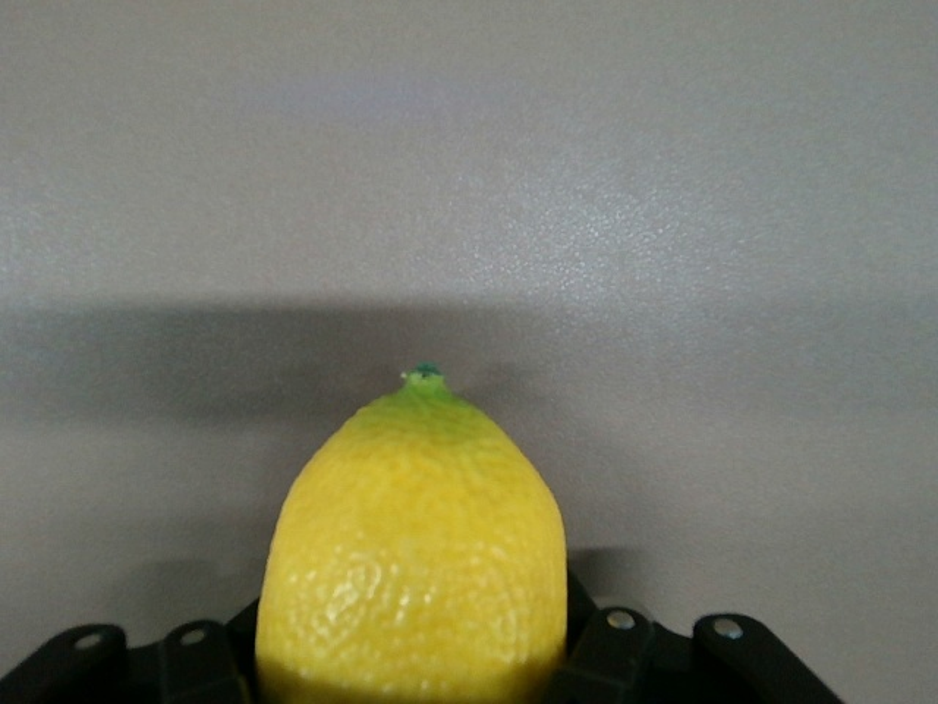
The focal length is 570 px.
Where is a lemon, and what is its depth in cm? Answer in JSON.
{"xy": [415, 587], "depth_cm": 9.2}
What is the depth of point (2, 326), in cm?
14.1
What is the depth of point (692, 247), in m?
0.144
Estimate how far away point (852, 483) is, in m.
0.151
